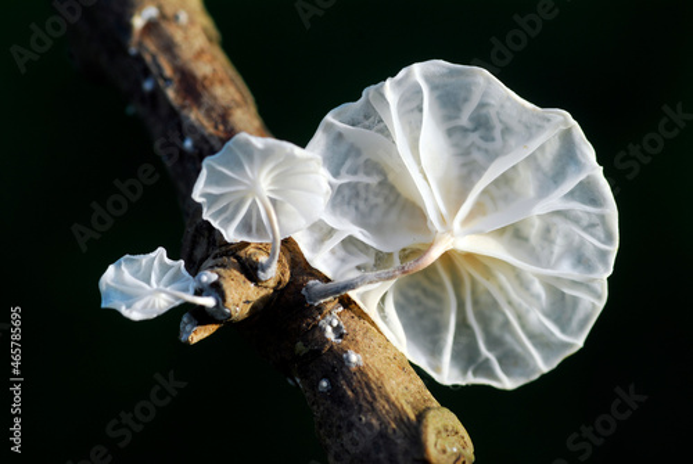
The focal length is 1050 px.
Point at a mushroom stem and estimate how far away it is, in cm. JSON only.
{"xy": [377, 276], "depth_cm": 6.1}
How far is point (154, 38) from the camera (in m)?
0.077
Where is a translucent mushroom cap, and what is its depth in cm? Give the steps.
Location: (473, 208)
Edge pixels: (367, 89), (567, 355)
Size in pixels = √((567 - 367)² + (355 - 89)²) = 333 px
Real size ≈ 2.0 cm
Depth = focal length · real size / size in pixels = 1050 · 2.0 / 333 = 6.3 cm
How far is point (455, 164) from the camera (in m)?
0.064
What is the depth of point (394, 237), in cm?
6.5
